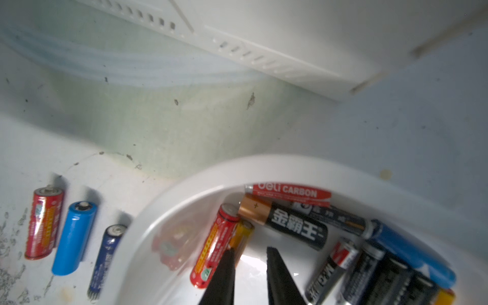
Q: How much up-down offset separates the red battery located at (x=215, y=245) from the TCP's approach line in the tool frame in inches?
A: up by 0.1
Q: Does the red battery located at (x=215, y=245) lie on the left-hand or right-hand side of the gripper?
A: left
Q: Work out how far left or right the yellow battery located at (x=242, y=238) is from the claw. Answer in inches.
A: left by 0.1
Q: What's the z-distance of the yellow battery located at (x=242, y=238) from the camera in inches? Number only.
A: 3.9
